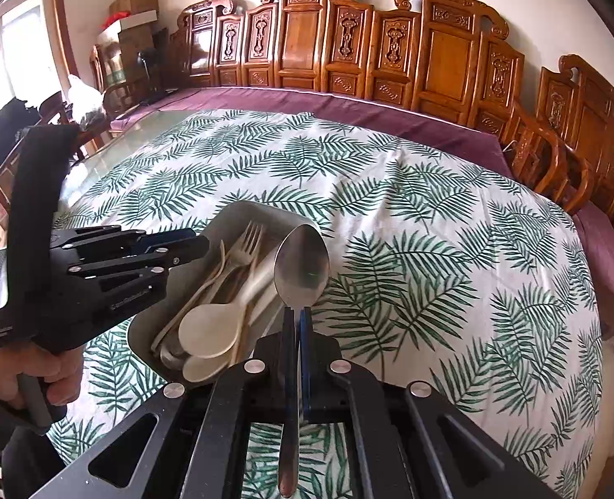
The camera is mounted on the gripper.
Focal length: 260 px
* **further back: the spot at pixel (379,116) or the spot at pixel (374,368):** spot at pixel (379,116)
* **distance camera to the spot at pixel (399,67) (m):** 0.858
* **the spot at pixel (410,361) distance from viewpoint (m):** 0.223
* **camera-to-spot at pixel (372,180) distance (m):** 0.404
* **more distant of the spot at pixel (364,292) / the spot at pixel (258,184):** spot at pixel (258,184)
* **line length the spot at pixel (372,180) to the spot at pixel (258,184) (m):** 0.185
